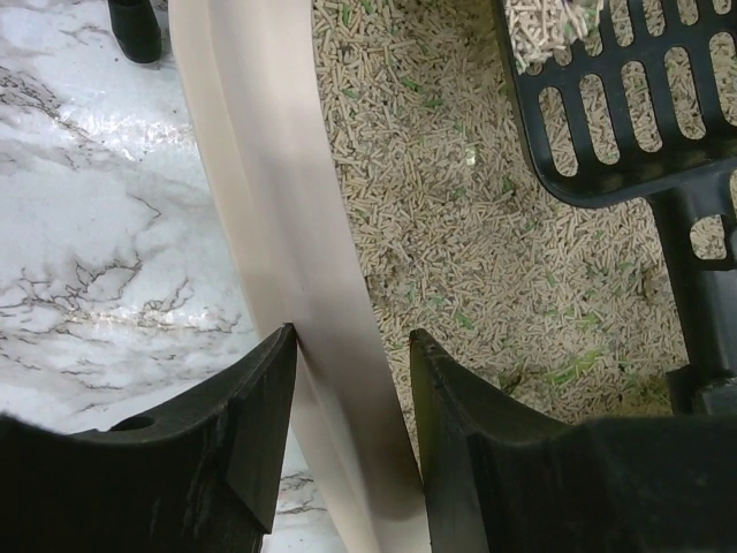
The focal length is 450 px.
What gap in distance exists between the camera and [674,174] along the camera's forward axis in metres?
0.151

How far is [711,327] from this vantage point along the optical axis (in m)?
0.152

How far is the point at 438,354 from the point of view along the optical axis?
0.382ft

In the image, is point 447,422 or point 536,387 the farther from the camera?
point 536,387

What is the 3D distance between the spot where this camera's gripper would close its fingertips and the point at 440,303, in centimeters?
10.5

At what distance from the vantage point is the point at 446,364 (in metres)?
0.108

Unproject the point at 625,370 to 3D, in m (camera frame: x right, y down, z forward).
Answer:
(0.157, 0.054, 0.276)

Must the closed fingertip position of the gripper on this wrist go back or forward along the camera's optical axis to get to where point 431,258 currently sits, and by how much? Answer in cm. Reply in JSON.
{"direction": "forward", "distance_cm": 8.8}

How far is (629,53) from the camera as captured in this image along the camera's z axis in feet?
0.539

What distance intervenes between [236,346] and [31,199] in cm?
11.9

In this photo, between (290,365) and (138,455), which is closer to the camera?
(138,455)

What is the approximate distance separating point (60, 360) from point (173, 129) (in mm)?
131

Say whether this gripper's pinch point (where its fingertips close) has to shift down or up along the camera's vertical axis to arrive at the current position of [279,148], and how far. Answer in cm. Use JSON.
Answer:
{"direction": "up", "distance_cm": 4.8}

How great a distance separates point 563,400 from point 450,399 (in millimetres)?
216

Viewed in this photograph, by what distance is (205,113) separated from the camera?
5.41 inches

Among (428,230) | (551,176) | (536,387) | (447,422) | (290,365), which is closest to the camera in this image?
(447,422)

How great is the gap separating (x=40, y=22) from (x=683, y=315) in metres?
0.288

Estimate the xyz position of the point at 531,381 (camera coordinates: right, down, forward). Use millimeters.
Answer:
(94, 59, 264)

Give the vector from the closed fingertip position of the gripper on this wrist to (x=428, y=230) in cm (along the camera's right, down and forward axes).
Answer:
(3.6, -4.5, 8.4)

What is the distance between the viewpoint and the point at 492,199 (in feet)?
0.771

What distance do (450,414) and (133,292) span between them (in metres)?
0.202

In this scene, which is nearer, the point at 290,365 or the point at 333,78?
the point at 290,365

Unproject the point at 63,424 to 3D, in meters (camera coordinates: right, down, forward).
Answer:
(-0.164, 0.076, 0.237)

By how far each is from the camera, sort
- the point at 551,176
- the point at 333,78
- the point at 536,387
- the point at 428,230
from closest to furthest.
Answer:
1. the point at 551,176
2. the point at 333,78
3. the point at 428,230
4. the point at 536,387

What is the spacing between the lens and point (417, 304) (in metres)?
0.242

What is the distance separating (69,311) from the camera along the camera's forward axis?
22.5 cm

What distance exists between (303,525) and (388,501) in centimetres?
18.1
